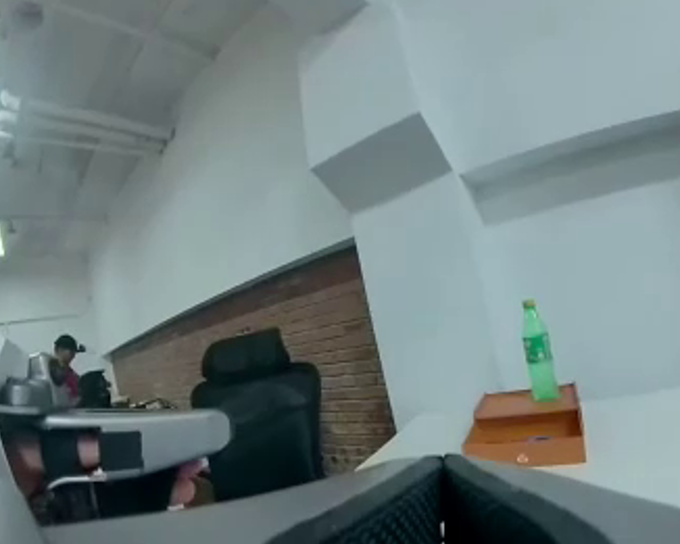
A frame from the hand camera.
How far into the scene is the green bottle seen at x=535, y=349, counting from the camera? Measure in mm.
579 millimetres.
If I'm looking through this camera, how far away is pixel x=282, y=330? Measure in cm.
170.0 centimetres.
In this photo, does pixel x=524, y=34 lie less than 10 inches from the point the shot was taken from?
Nope.
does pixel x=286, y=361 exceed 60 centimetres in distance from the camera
Yep.
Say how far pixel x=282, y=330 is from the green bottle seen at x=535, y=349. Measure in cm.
134.1 centimetres.
